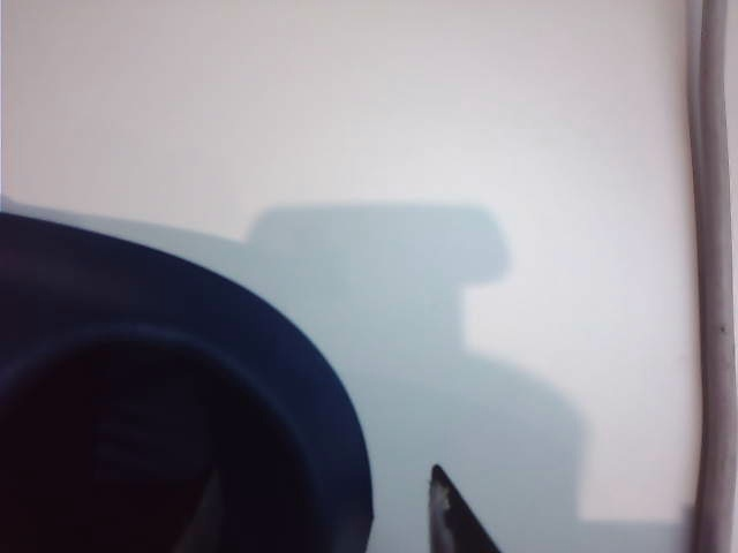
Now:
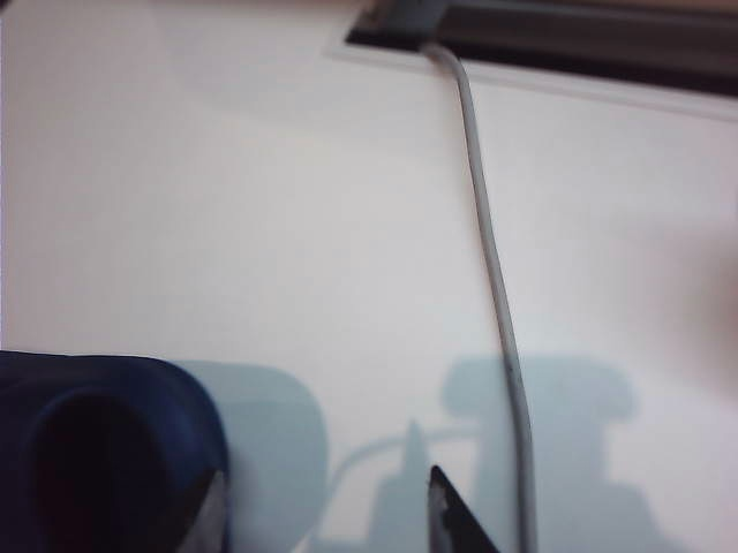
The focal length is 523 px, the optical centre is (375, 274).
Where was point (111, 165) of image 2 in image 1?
out of view
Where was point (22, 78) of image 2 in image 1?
out of view
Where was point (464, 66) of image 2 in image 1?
out of view
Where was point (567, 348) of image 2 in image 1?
out of view
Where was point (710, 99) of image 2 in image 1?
out of view
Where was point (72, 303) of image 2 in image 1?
out of view
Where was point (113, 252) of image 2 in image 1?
out of view
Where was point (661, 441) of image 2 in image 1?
out of view
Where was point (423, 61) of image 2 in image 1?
out of view
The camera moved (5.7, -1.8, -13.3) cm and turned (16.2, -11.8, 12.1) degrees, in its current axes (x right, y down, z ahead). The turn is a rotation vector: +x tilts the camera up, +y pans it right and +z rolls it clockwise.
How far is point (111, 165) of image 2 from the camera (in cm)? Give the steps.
Match in image 1: out of view, so can't triangulate
Depth by eye ≈ 45.5 cm
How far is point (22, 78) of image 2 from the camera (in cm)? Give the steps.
Match in image 1: out of view, so can't triangulate
Depth by eye ≈ 57.9 cm
